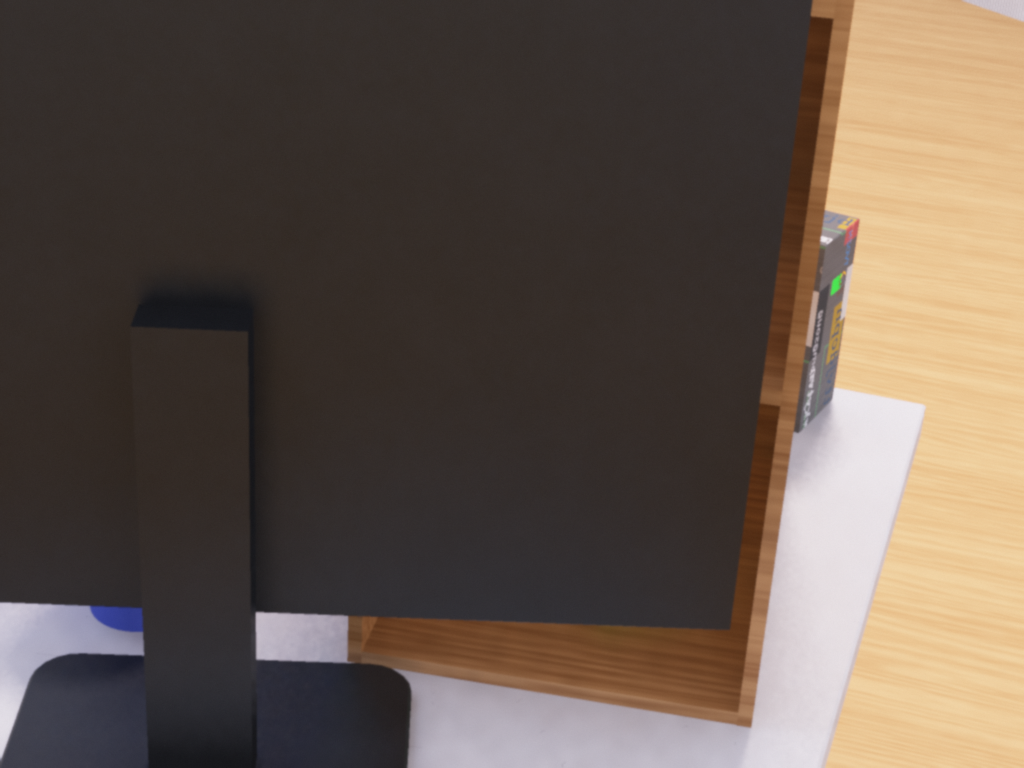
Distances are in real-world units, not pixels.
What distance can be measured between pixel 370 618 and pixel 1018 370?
6.776 feet

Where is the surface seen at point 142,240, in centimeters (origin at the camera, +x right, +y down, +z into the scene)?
(-17.5, -6.8, 89.0)

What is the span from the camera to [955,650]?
2288 mm

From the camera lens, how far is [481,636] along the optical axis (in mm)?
1143

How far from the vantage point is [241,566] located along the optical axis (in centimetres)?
94.3

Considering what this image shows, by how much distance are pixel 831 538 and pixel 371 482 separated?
17.46 inches

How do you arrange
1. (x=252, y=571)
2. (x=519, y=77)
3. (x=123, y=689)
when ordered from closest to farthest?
(x=519, y=77), (x=252, y=571), (x=123, y=689)

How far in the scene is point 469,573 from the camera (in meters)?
0.978

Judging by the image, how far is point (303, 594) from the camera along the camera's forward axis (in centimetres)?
98.3

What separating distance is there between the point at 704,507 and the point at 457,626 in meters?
0.246

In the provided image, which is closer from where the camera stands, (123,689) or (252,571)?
(252,571)

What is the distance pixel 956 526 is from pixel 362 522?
1.730m

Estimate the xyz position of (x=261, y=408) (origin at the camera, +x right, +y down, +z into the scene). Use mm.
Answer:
(-124, 12, 932)

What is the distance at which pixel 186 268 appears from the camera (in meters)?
0.897

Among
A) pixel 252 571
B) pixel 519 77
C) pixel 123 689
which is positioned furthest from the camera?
pixel 123 689

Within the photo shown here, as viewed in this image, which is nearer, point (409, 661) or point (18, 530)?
point (18, 530)

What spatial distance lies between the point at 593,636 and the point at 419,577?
20.4 centimetres

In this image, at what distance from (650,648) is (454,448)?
0.261 meters

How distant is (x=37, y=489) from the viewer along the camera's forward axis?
3.121 feet

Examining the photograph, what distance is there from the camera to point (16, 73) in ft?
2.792

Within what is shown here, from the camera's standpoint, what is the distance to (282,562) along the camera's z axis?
3.194 ft

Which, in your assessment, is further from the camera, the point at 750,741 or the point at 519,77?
the point at 750,741

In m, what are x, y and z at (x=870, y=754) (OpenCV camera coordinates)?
(0.400, 0.414, 2.098)
